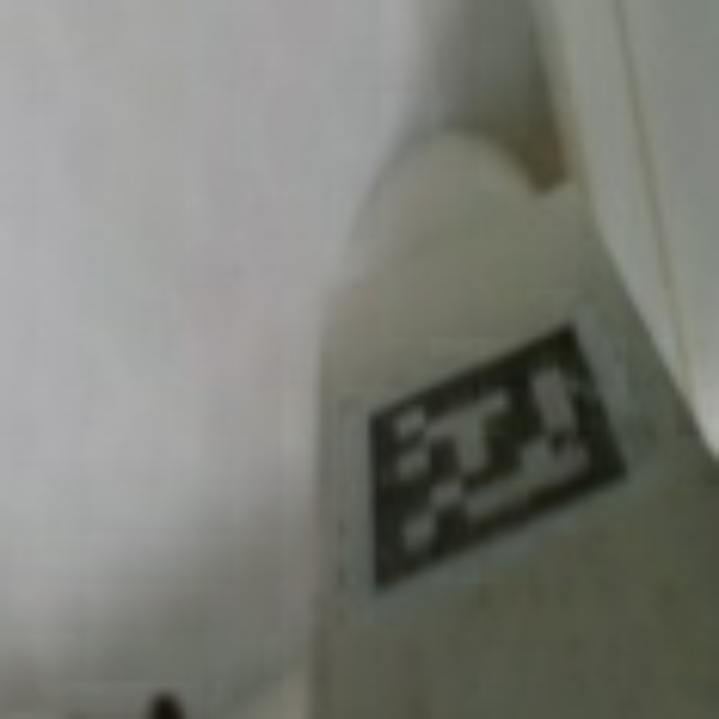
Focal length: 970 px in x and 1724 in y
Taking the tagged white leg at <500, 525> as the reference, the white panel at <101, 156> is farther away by 6.3 centimeters.
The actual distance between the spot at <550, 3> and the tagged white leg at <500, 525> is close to 5.1 centimeters.
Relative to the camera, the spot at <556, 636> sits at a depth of 6.3 centimeters.
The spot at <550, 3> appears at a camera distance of 11.2 centimeters.
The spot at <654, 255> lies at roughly 11.3 centimeters from the camera.
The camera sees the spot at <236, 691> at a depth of 15.1 centimeters.
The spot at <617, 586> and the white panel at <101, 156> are 9.2 centimeters apart.
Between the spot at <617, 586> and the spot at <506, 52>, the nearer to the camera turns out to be the spot at <617, 586>.
